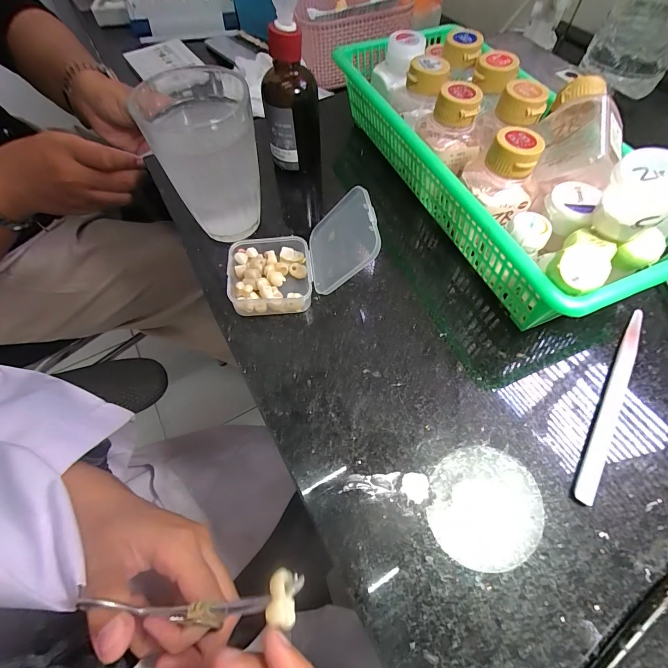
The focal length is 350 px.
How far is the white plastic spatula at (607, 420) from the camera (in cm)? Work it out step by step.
Endpoints: (640, 309), (580, 502)
Actual size ≈ 11.9 cm
Apparent size = √((640 − 580)² + (502 − 309)²) = 202 px
Depth = focal length × actual size / apparent size = 350 × 11.9 / 202 = 20.6 cm
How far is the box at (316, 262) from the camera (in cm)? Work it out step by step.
Endpoints: (228, 297), (378, 226)
Actual size ≈ 10.8 cm
Apparent size = √((378 − 228)² + (297 − 226)²) = 166 px
Depth = focal length × actual size / apparent size = 350 × 10.8 / 166 = 22.8 cm
